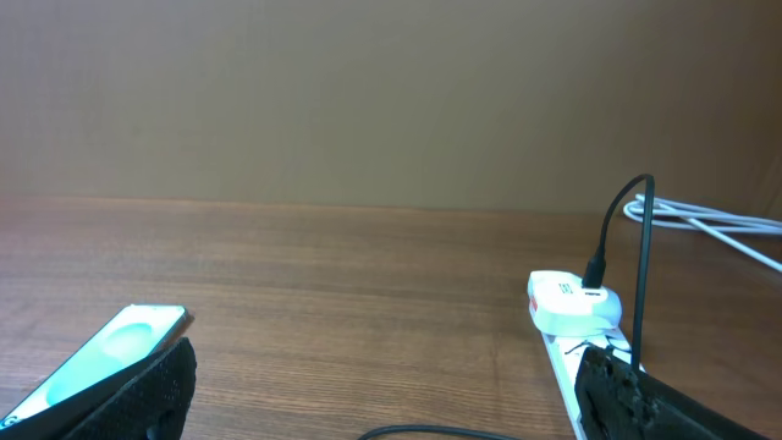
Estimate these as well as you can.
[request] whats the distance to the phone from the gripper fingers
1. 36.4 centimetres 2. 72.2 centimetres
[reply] 1. 36.4 centimetres
